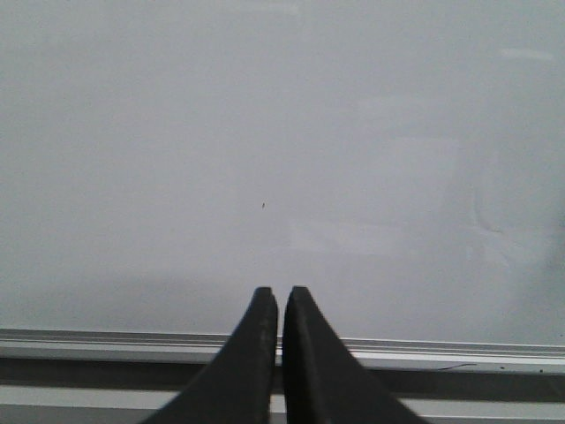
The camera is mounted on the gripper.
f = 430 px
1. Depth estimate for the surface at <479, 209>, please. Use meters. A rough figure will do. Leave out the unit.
0.23
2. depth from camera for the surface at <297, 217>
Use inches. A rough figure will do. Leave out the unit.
9
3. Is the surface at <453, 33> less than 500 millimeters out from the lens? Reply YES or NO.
YES
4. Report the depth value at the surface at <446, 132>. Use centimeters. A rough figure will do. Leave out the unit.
22
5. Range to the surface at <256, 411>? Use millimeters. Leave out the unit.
63
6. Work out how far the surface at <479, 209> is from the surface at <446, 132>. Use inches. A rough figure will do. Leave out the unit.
2
